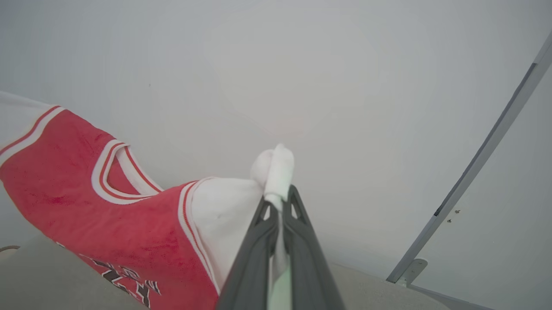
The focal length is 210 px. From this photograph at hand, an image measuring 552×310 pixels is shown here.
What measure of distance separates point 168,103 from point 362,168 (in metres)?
0.522

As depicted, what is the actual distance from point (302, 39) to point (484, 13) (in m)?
0.292

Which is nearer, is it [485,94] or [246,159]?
[485,94]

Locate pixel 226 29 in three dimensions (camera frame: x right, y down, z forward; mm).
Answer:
(-101, -255, 437)

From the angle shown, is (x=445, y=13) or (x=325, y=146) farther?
(x=325, y=146)

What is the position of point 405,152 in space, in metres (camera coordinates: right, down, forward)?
(0.279, -0.002, 0.455)

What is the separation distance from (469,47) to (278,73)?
0.333m

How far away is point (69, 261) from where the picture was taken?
1.583ft

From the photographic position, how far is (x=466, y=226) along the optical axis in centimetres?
55.7

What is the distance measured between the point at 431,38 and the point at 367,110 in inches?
6.14

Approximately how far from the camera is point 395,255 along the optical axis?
610 mm

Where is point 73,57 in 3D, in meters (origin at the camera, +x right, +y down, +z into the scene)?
(-0.574, -0.274, 0.586)

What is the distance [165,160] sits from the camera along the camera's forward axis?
68.8 cm

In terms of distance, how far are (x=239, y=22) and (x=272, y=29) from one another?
0.071m

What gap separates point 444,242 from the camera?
0.604 meters

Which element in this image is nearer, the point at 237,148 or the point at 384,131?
the point at 384,131

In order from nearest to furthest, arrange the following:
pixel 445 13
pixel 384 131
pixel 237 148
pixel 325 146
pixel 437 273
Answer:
pixel 445 13
pixel 384 131
pixel 325 146
pixel 237 148
pixel 437 273

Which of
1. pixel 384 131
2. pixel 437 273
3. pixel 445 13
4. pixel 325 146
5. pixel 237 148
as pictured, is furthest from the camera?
pixel 437 273

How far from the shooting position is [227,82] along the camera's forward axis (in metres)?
0.490

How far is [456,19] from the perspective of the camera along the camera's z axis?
332 mm

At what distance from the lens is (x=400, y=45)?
369 mm

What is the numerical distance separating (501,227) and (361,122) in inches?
19.21

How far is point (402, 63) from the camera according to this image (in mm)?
380
